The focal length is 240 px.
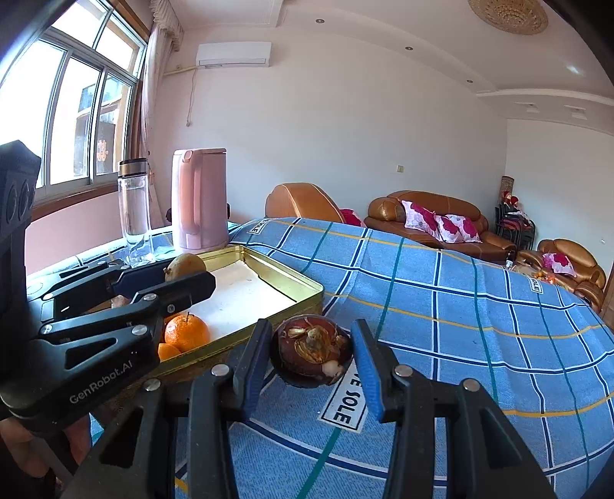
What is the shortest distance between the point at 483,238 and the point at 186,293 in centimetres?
350.3

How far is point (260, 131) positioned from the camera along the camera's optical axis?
7.098ft

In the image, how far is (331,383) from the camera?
103 millimetres

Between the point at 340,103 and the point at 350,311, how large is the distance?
267.3 centimetres

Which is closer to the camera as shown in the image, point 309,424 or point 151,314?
point 151,314

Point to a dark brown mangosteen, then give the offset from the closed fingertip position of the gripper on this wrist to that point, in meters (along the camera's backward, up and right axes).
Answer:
(311, 349), offset (0.027, -0.002, 0.000)

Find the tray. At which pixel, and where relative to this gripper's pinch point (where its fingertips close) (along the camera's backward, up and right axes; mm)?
(268, 269), offset (-220, 29, -62)

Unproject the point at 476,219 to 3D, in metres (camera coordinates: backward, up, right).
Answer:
(-2.743, 0.644, 2.405)

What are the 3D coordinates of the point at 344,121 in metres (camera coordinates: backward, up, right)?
(-2.295, 1.609, 0.389)

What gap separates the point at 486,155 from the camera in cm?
279.5

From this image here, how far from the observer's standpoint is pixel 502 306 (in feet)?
0.984

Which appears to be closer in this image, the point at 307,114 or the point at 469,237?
the point at 307,114

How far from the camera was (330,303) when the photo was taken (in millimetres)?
334

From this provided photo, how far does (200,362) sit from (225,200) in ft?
1.348

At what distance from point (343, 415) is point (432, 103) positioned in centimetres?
360.6

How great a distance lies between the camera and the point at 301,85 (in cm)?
202.4

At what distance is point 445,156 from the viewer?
8.815 feet

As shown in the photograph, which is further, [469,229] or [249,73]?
[469,229]

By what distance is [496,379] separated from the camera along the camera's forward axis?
0.180 m
